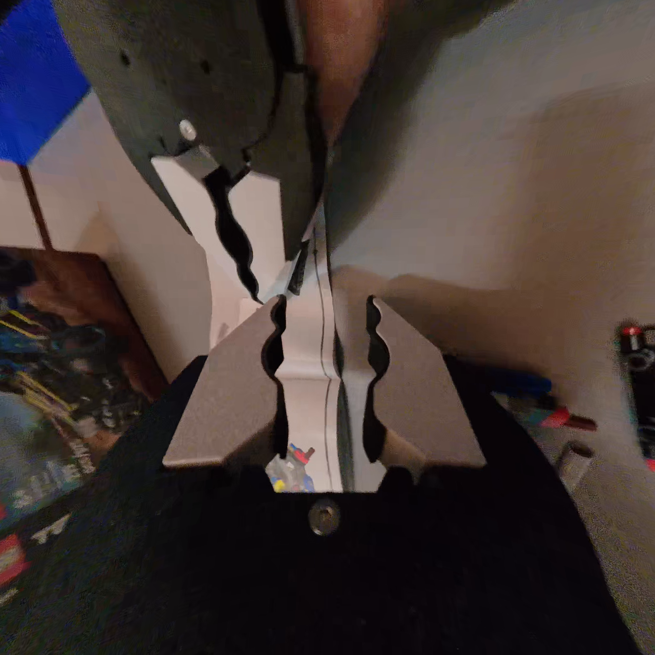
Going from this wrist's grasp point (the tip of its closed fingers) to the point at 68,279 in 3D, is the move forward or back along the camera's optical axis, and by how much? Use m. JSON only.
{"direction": "forward", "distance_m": 0.081}

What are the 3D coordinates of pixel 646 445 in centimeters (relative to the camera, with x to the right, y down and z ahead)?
(14.1, 5.2, 12.1)

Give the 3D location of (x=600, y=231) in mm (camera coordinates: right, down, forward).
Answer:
(122, -43, 123)

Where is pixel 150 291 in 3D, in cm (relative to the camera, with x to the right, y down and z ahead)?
(-16.2, -3.3, 25.0)

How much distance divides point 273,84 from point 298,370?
5.82 inches

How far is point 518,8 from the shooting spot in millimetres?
123

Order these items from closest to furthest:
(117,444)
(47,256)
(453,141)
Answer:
(117,444), (453,141), (47,256)

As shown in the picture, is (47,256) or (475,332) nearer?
(475,332)

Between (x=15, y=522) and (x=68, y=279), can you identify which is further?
(x=68, y=279)

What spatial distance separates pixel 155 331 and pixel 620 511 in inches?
13.31

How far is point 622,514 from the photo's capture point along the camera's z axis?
0.13 m

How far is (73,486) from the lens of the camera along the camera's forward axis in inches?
7.02

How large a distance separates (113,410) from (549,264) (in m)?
0.30

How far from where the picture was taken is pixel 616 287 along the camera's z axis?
12.3 cm

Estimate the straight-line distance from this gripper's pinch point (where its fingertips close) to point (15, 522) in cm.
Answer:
21.4

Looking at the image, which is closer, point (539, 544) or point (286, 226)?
point (539, 544)

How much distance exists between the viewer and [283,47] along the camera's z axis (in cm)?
7.7

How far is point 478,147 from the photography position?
0.448 ft

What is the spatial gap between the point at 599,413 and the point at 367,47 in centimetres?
18.4

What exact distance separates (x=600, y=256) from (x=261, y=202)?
15.2 centimetres

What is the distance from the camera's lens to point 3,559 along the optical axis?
146mm

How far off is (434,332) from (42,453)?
254 mm

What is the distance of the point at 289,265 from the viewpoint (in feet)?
0.47

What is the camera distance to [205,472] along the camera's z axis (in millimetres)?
61

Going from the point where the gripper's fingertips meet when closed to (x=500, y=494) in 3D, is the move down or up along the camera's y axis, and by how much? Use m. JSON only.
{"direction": "down", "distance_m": 0.049}

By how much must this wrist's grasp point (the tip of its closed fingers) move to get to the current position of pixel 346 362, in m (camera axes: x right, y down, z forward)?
(0.013, 0.038, 0.029)

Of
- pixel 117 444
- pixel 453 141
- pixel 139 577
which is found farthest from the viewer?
pixel 453 141
